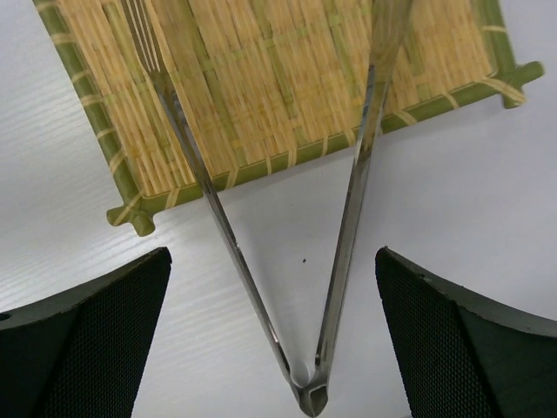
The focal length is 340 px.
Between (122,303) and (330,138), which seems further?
(330,138)

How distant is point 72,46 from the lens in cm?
16.1

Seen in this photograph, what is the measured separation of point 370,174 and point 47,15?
180 millimetres

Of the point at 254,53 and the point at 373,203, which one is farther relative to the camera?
the point at 373,203

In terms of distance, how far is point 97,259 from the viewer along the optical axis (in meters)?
0.199

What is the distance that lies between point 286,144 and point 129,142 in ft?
0.264

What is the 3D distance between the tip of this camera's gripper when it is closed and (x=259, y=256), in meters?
0.059

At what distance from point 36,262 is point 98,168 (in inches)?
2.72

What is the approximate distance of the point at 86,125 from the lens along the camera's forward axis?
0.179m

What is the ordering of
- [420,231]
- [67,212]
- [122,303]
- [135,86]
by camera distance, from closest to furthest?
[122,303] → [135,86] → [67,212] → [420,231]

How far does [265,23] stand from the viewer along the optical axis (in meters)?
0.170

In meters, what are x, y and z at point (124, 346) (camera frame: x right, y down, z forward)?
(-0.049, 0.043, 0.107)

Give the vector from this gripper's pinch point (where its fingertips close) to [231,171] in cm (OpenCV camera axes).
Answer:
(-2.1, -4.1, 3.2)

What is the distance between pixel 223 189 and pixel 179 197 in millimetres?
23

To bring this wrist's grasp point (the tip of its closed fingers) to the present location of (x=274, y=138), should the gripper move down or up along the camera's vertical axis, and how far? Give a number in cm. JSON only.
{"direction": "up", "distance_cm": 5.9}

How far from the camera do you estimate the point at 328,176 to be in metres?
0.198

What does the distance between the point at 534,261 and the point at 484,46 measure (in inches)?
5.72

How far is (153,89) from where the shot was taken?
0.171 metres

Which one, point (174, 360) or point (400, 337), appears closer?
point (400, 337)

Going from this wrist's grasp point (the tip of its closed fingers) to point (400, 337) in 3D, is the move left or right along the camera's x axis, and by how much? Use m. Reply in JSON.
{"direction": "right", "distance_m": 0.048}

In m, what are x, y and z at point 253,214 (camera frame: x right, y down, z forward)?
(-0.014, 0.002, 0.200)

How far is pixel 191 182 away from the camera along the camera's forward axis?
17.7 cm

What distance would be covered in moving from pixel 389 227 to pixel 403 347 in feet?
0.332

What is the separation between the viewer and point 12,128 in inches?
6.96

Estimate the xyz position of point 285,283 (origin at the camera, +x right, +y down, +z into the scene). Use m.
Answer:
(0.004, 0.045, 0.213)

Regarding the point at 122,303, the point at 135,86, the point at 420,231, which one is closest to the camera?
the point at 122,303

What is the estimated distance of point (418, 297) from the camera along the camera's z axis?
10.7 cm
